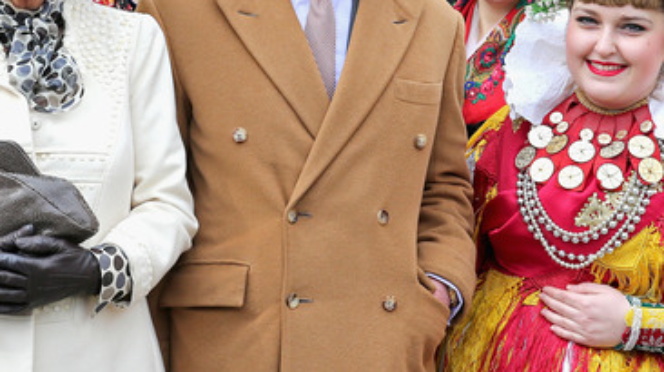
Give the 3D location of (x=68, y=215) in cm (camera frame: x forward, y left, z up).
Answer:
(327, 54, -6)

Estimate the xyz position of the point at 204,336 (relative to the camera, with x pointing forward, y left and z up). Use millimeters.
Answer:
(3682, 294, -346)

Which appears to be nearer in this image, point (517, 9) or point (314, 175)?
point (314, 175)

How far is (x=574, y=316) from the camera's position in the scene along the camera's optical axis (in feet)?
12.8

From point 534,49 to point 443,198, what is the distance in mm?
516

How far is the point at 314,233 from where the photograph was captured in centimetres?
367

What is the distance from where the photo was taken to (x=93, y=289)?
332cm

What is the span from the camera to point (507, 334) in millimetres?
4004

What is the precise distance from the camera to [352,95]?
12.2 ft

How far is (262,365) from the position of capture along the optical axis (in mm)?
3633

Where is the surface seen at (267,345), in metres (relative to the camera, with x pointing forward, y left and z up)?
(3.64, 0.15, -0.36)

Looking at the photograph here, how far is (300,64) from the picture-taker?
12.3 feet

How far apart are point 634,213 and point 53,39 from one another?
4.82ft

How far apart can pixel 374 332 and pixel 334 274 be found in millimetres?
163

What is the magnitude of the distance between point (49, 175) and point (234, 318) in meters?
0.57

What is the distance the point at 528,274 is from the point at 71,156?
4.16ft

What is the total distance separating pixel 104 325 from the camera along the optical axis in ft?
11.3

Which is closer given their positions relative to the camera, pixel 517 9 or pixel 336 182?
pixel 336 182

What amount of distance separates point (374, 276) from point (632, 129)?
80 cm

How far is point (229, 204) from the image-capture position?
369cm
